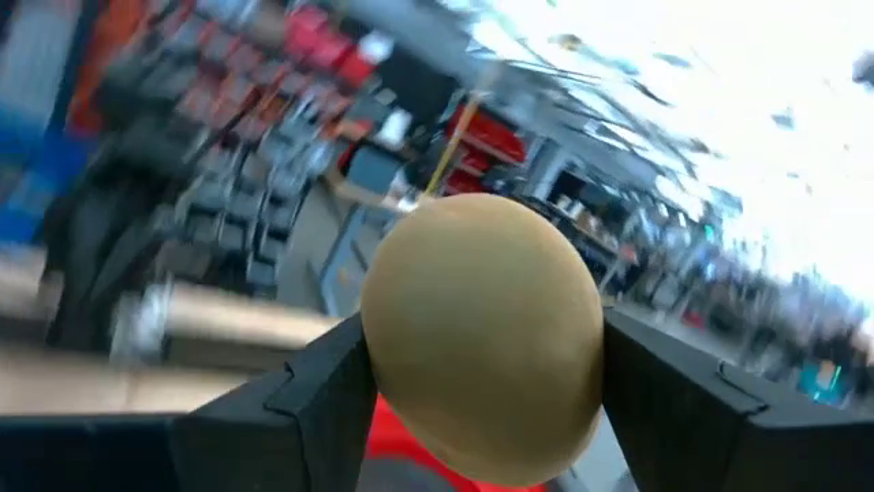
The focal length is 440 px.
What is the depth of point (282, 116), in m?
2.042
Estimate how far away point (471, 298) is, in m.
0.083
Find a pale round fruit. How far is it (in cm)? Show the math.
Position in the image: (484, 316)
Opposite edges: (366, 340), (601, 340)
Size in pixels = 601 − 366 = 235 px
True size ≈ 4.7 cm
Distance = focal length × true size / size in pixels = 440 × 4.7 / 235 = 8.8 cm
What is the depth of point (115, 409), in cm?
46.1
